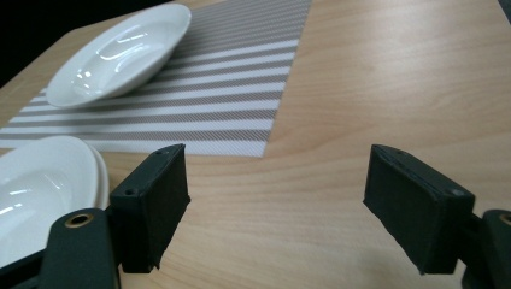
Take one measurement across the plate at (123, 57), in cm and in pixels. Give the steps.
Physical size ≈ 19.4 cm
Edge pixels: (48, 100), (189, 20)
Size in the image = √((189 − 48)² + (100 − 20)²) = 162 px
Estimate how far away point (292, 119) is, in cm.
20.7
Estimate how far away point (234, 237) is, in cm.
16.3
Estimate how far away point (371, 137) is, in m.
0.17
